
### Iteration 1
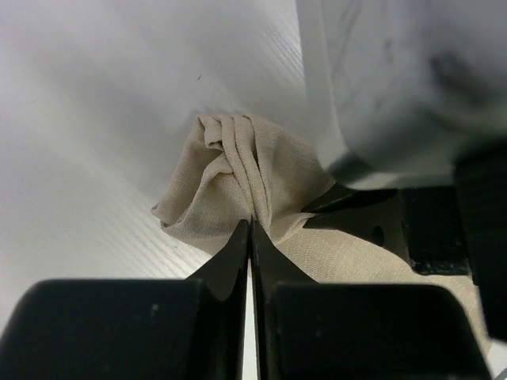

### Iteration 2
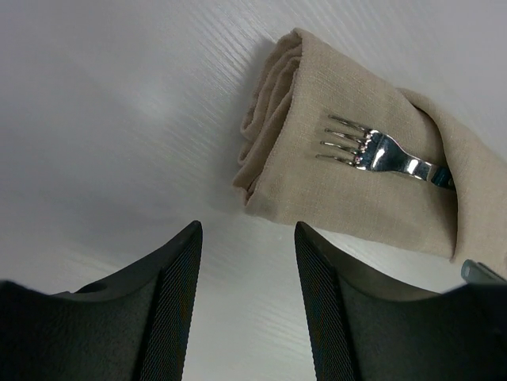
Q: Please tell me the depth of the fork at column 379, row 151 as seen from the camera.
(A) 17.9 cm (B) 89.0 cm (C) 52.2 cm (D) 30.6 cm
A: (A) 17.9 cm
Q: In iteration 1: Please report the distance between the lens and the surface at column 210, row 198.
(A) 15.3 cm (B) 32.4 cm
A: (A) 15.3 cm
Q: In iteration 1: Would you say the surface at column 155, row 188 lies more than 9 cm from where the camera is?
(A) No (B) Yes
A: (B) Yes
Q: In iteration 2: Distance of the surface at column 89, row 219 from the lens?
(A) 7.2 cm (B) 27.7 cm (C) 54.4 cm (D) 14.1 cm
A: (D) 14.1 cm
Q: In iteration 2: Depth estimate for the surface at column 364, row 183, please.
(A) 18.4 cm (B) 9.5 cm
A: (A) 18.4 cm
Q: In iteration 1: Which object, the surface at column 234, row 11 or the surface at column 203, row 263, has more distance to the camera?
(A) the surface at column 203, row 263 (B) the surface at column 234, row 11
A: (A) the surface at column 203, row 263
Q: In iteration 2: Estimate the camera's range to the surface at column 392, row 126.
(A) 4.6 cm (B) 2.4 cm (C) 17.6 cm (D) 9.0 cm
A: (C) 17.6 cm
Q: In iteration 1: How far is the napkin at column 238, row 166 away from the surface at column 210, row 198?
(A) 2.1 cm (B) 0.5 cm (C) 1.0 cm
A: (A) 2.1 cm
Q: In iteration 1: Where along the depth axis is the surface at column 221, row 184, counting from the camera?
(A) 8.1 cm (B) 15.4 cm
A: (B) 15.4 cm
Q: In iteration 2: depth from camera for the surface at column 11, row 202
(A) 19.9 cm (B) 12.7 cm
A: (B) 12.7 cm
